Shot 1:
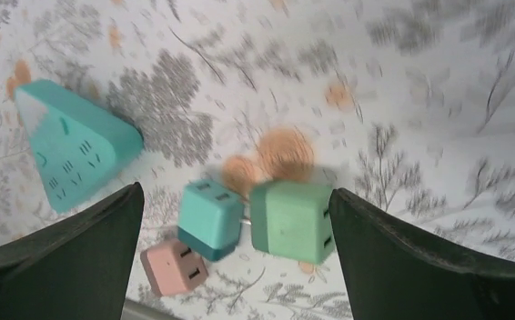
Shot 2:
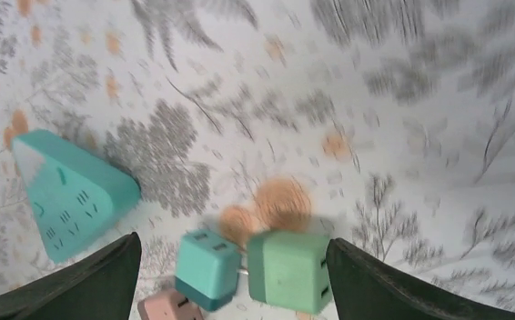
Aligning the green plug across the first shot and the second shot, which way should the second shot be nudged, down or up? up
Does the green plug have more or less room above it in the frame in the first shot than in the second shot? less
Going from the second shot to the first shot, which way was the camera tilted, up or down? down
